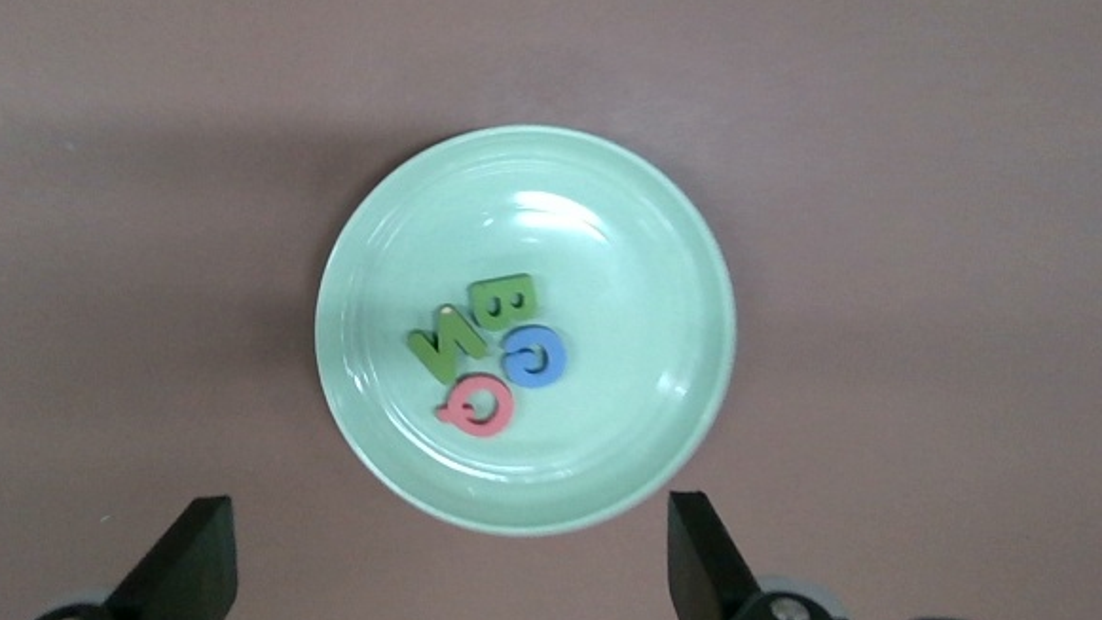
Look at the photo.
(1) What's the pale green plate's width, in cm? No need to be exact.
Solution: about 20 cm
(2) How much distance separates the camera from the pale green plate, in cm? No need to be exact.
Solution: about 36 cm
